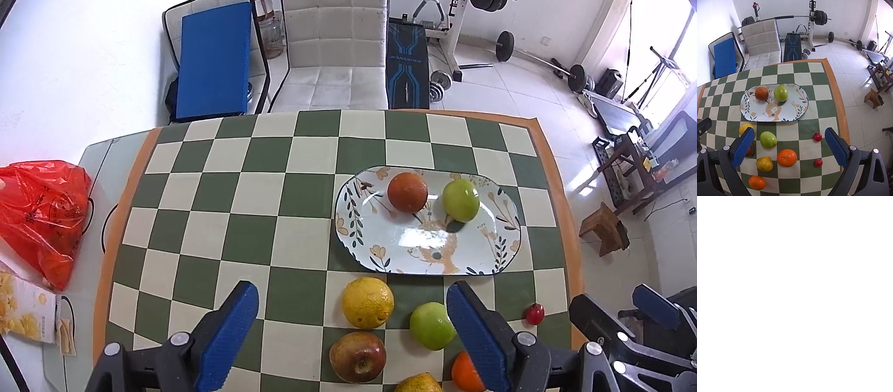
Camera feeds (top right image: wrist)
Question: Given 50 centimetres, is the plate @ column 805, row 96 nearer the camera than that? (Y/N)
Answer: Y

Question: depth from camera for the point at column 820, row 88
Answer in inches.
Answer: 15.4 inches, roughly.

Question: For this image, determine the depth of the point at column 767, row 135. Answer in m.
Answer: 0.265 metres.

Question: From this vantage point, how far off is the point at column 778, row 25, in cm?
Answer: Roughly 150.5 centimetres from the viewpoint.

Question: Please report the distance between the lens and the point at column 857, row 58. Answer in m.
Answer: Close to 1.607 metres.

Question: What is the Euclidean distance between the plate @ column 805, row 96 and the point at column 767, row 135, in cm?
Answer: It comes to 19.6 centimetres.

